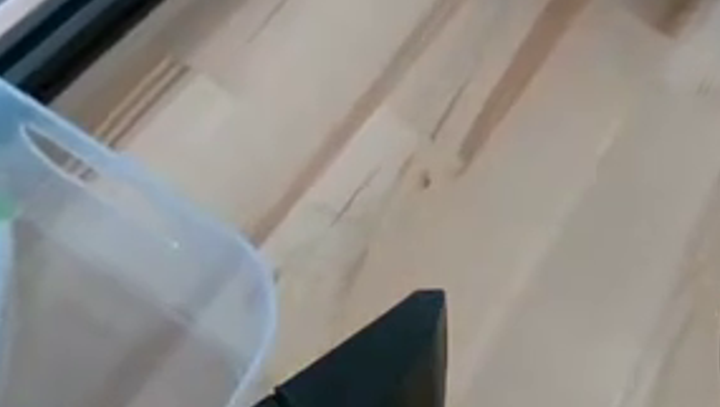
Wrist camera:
The camera depth at the point at (61, 329) is 0.288 m.
Of the point at (640, 66) and the point at (582, 319), the camera is farther from the point at (640, 66).
The range from the camera to the point at (382, 155) is 0.323 m.
The depth of the point at (690, 165) is 0.327 m.
Looking through the camera, the point at (34, 218) is about 0.302 m away.
In this image, the depth of the point at (347, 395) is roughly 0.078 m.
